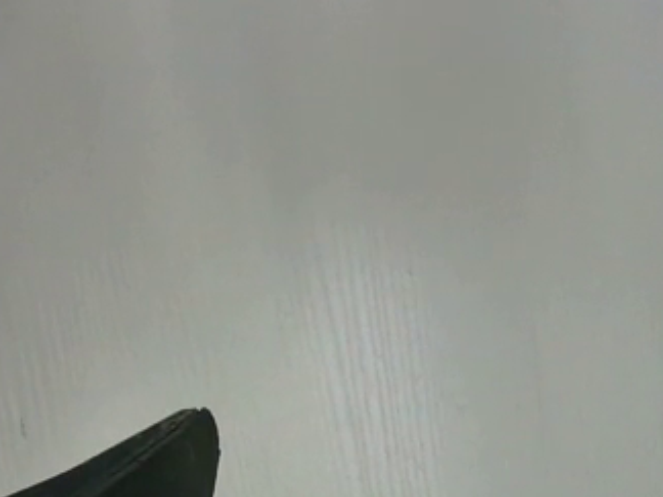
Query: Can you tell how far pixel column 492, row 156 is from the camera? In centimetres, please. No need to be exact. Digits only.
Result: 42
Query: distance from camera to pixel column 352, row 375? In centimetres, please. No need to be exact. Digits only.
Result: 39
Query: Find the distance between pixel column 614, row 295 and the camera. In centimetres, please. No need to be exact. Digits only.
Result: 44
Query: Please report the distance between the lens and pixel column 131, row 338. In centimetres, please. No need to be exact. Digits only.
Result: 36
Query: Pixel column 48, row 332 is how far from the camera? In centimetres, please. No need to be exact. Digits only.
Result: 35
